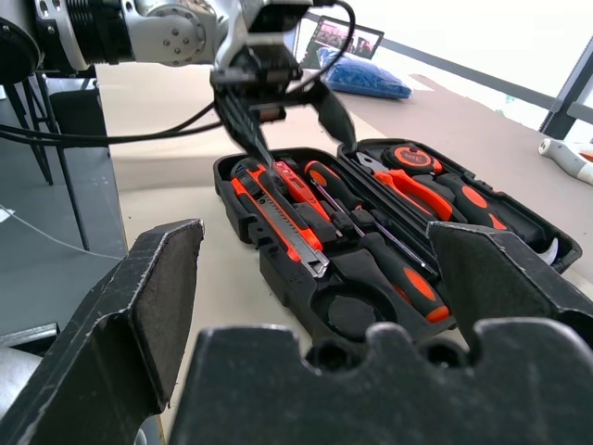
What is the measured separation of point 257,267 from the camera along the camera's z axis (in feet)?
0.95

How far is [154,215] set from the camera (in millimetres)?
319

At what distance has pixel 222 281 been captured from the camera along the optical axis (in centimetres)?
27.1

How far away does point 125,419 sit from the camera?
6.2cm

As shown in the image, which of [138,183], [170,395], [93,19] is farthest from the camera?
[138,183]

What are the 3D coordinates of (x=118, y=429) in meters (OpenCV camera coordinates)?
(-0.029, 0.035, 0.060)

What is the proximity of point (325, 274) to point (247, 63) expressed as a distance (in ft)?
0.57

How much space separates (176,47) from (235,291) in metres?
0.21

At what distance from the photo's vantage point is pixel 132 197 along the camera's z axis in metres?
0.34

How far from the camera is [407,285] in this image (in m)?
0.27

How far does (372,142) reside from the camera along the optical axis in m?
0.46

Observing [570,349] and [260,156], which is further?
[260,156]

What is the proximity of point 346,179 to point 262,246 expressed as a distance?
14.9 centimetres

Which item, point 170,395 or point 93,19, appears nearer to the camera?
point 170,395

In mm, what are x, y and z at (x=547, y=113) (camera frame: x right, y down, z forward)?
(579, -239, 820)

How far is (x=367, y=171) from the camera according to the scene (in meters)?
0.41

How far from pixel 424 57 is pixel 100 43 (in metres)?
0.92

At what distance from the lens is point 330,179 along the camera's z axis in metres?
0.38

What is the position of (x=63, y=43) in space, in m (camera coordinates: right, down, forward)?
(-0.173, -0.133, 0.275)

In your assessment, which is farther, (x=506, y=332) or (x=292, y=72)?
(x=292, y=72)

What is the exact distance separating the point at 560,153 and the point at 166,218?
59.6 cm

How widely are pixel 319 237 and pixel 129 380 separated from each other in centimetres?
24.5

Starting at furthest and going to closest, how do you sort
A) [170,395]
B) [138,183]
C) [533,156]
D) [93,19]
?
1. [533,156]
2. [138,183]
3. [93,19]
4. [170,395]
